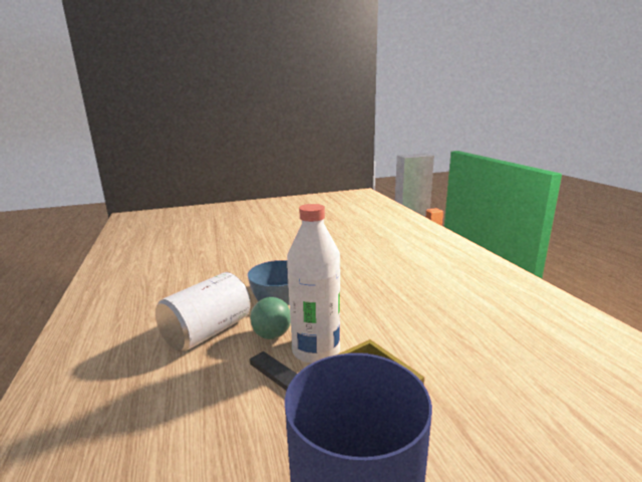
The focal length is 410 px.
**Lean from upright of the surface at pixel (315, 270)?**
0 degrees

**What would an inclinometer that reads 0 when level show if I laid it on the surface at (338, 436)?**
89 degrees

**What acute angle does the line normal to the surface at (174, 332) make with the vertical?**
90 degrees

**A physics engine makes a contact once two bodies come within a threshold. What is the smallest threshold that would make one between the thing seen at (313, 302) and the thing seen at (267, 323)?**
0.9 cm

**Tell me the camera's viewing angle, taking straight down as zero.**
69 degrees

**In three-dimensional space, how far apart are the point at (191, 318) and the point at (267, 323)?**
9.6 cm

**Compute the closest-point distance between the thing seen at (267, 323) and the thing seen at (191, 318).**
1.5 cm

